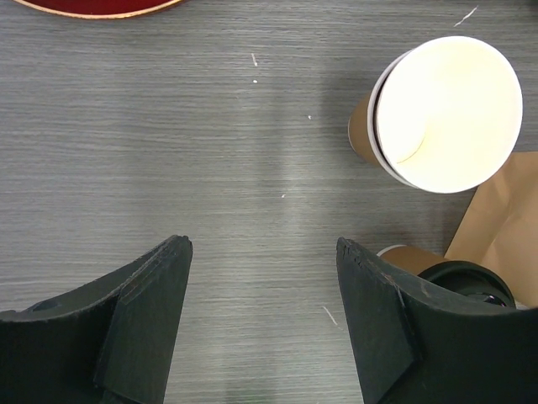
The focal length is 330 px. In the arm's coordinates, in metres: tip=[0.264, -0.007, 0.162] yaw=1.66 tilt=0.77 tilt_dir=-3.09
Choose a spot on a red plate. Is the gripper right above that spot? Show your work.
Red plate: at (88, 12)
Where the gripper would land: (257, 205)
Error right in the picture ~ -0.127 m
Error up in the picture ~ 0.151 m
Picture right, in the arm's axes = (cos(yaw), sin(yaw)) = (cos(1.66), sin(1.66)) = (-0.089, 0.996)
Picture up, in the arm's axes = (-sin(yaw), cos(yaw)) = (-0.996, -0.089)
Move = error right * picture right + error up * picture up = -0.127 * (-0.089, 0.996) + 0.151 * (-0.996, -0.089) = (-0.139, -0.140) m
Target = tip + move = (0.264, -0.007) + (-0.139, -0.140) = (0.125, -0.147) m
Distance to move = sqrt((-0.139)**2 + (-0.140)**2) = 0.197 m
Lined up (within 0.02 m)? 0.197 >= 0.02, so no
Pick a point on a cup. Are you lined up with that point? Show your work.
Cup: at (438, 121)
Where the gripper would land: (257, 205)
Error right in the picture ~ 0.140 m
Error up in the picture ~ 0.070 m
Picture right, in the arm's axes = (cos(yaw), sin(yaw)) = (cos(1.66), sin(1.66)) = (-0.089, 0.996)
Picture up, in the arm's axes = (-sin(yaw), cos(yaw)) = (-0.996, -0.089)
Move = error right * picture right + error up * picture up = 0.140 * (-0.089, 0.996) + 0.070 * (-0.996, -0.089) = (-0.082, 0.133) m
Target = tip + move = (0.264, -0.007) + (-0.082, 0.133) = (0.182, 0.126) m
Distance to move = sqrt((-0.082)**2 + 0.133**2) = 0.156 m
Lined up (within 0.02 m)? 0.156 >= 0.02, so no
